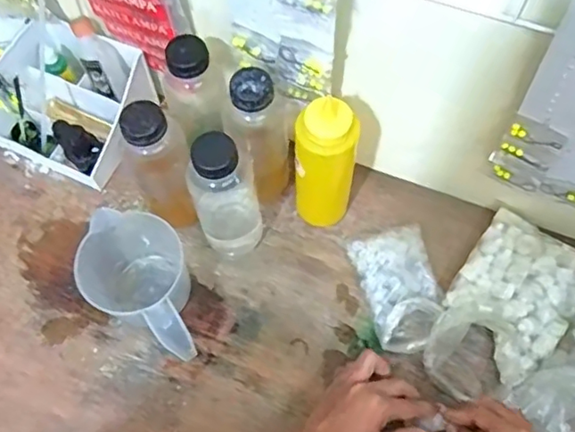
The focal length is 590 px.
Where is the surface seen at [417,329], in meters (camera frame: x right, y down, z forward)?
(0.138, 0.120, 0.623)

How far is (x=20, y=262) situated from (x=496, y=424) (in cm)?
52.1

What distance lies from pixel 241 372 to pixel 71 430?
18.0cm

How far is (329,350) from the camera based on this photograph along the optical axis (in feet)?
2.053

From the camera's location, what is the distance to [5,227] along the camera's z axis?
68.0 cm

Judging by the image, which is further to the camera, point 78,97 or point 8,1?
point 78,97

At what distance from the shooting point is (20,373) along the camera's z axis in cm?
62.1

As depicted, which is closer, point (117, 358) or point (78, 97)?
point (117, 358)

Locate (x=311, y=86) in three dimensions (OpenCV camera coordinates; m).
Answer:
(0.022, -0.120, 0.545)

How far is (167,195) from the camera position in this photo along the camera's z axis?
619 millimetres

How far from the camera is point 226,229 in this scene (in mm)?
645

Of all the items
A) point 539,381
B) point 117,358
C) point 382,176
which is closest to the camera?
point 539,381

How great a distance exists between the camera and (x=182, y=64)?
0.545 m

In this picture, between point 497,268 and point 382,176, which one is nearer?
point 497,268

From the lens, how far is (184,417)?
599mm

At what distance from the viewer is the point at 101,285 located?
23.86 inches

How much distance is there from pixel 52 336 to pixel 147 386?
121mm

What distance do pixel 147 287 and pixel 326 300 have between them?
0.200 m

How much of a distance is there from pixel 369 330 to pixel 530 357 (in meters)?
0.165

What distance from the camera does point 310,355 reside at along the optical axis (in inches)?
24.54

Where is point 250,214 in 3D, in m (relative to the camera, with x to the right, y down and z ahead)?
(-0.040, -0.001, 0.636)

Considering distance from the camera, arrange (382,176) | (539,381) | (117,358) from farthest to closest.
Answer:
1. (382,176)
2. (117,358)
3. (539,381)

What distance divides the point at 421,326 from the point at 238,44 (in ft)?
1.129
